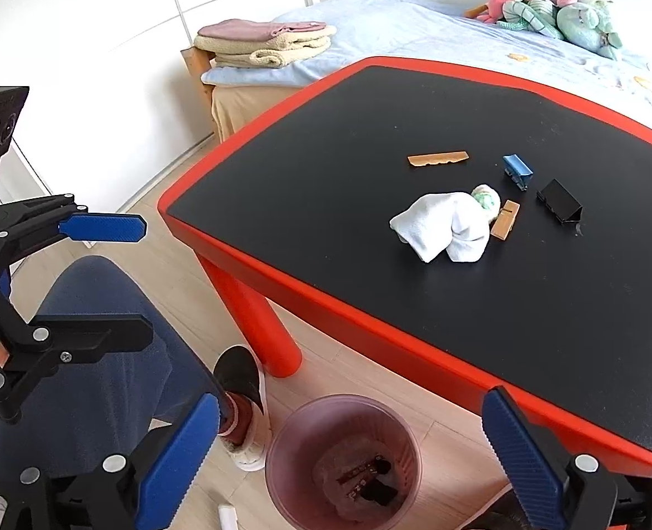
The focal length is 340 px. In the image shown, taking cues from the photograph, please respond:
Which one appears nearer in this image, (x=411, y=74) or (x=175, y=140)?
(x=411, y=74)

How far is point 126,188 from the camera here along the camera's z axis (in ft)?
4.294

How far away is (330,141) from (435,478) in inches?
22.53

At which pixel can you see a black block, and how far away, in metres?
(560, 201), 0.238 metres

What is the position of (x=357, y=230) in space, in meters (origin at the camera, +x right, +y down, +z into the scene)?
(0.025, -0.027, 0.270)

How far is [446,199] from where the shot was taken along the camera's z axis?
20.9cm

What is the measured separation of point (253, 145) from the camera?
40.7cm

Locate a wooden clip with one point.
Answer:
[505, 220]

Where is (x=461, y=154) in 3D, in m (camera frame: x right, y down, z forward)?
(0.131, -0.112, 0.308)

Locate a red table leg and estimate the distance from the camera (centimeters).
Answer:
(260, 323), 56.8 centimeters

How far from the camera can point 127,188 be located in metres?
1.314

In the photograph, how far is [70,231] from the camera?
169mm

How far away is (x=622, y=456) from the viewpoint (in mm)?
119

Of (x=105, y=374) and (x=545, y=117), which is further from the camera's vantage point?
(x=545, y=117)

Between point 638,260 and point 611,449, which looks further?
point 638,260

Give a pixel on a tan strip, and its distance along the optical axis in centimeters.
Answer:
(437,158), 30.9 centimeters

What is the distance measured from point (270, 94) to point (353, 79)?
0.416m

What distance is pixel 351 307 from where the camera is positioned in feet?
0.739

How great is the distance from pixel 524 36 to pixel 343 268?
1250mm

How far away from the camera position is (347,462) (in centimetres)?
53.9

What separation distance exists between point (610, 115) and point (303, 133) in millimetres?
465

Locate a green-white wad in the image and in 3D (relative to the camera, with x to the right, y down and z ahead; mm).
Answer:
(486, 196), at (124, -56, 244)

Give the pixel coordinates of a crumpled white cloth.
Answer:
(437, 229)
